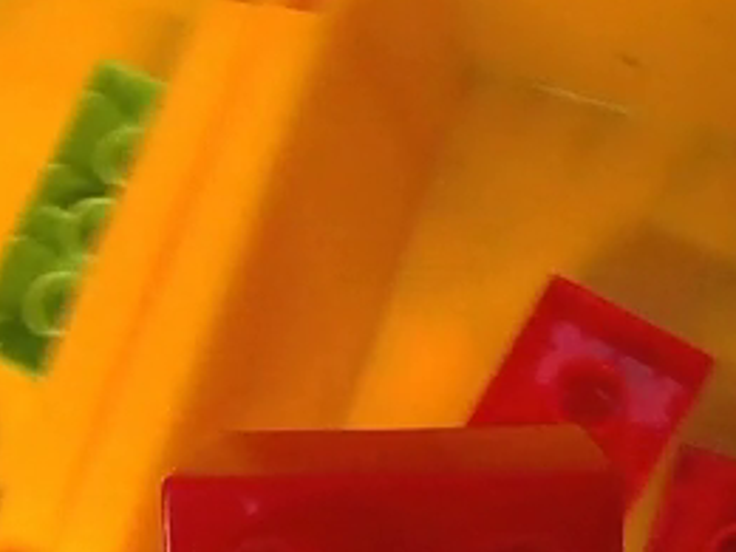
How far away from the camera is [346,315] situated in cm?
20.0

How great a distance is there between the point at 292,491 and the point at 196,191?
86 millimetres

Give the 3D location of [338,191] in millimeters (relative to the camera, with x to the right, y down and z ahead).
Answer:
(-5, -13, 177)

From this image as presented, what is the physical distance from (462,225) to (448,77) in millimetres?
29

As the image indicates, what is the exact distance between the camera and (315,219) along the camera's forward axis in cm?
17.3

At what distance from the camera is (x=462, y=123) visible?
22.7cm

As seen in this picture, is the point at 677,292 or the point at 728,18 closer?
the point at 728,18

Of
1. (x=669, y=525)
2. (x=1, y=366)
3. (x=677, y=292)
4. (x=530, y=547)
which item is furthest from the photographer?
(x=1, y=366)

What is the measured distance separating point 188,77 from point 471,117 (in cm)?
8.2

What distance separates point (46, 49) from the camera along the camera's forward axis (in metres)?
0.253

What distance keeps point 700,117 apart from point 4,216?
0.149 meters

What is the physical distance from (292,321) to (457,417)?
52 millimetres

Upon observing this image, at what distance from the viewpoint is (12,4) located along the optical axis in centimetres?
25.8

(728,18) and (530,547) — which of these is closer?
(530,547)

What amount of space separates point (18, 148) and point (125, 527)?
0.130m

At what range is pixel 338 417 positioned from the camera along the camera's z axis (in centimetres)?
21.2

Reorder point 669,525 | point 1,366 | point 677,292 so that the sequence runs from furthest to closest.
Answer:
1. point 1,366
2. point 677,292
3. point 669,525

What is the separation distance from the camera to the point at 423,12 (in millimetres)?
188

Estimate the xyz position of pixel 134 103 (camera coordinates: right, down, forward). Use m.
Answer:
(-0.047, -0.034, 0.224)

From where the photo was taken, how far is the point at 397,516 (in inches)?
2.93

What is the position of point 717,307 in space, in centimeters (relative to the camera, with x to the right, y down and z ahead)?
(6.6, 0.6, 20.8)

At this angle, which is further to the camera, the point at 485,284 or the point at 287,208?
the point at 485,284

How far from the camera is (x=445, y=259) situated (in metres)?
0.222
